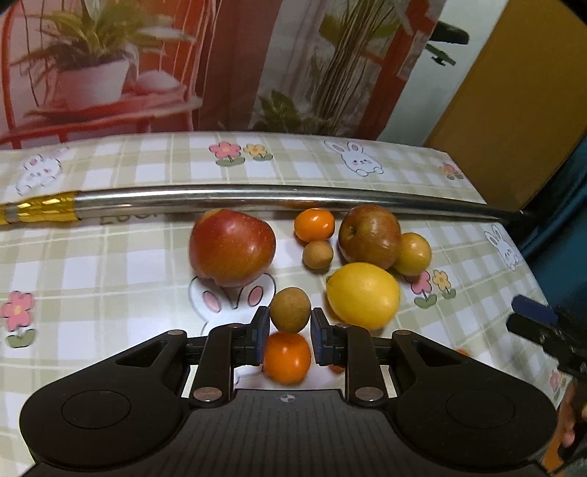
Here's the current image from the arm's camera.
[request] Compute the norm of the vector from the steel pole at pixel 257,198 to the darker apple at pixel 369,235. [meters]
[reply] approx. 0.108m
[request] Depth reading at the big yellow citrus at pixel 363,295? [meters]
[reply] approx. 0.197m
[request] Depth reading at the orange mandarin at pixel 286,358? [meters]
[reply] approx. 0.173m
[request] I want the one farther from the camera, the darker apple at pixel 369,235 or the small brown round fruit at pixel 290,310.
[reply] the darker apple
